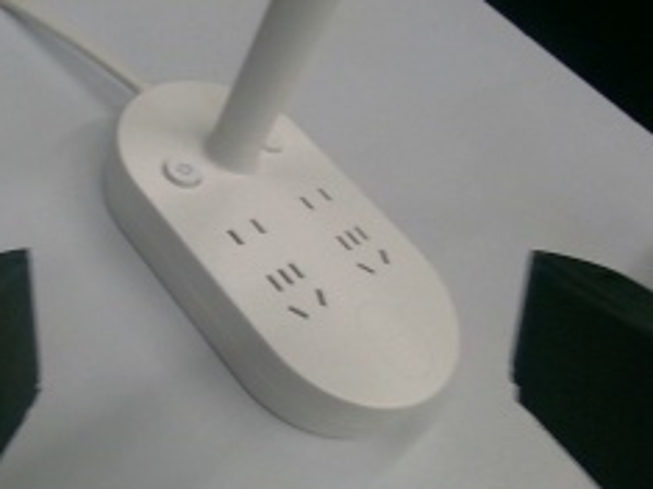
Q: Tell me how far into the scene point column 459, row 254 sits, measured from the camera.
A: 34.5 cm
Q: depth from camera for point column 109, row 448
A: 19.3 cm
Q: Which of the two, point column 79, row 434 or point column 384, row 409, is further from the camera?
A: point column 384, row 409
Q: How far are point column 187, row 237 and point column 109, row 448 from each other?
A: 8.1 cm
